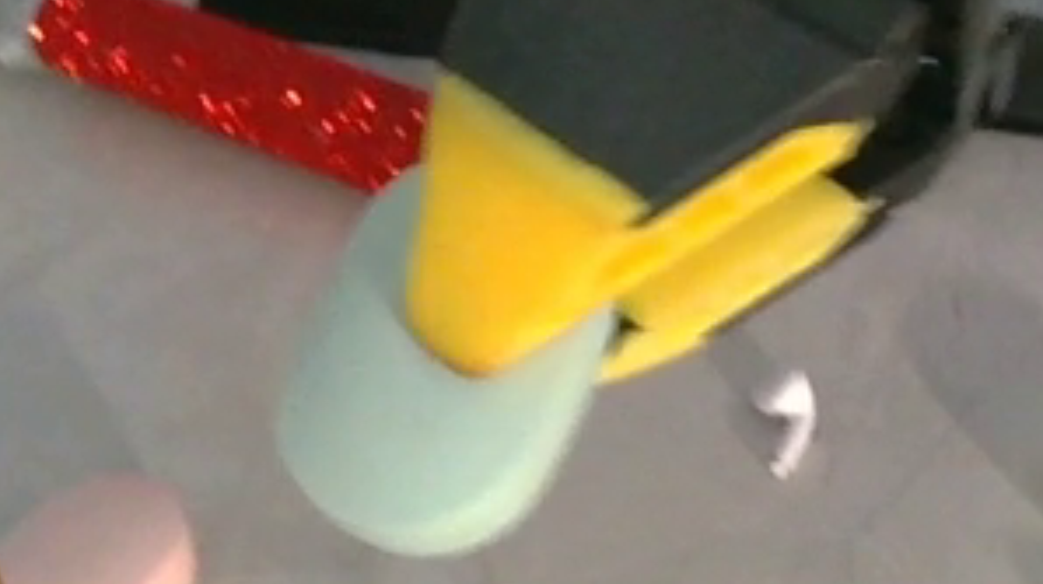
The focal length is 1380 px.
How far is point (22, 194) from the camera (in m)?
0.468
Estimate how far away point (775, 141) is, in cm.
18.0
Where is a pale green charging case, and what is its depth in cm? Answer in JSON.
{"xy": [407, 414], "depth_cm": 19.3}
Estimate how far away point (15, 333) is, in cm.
41.2
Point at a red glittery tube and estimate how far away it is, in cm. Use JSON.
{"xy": [243, 78], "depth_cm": 46.6}
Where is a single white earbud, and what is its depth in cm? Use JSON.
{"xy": [785, 421], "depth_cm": 38.5}
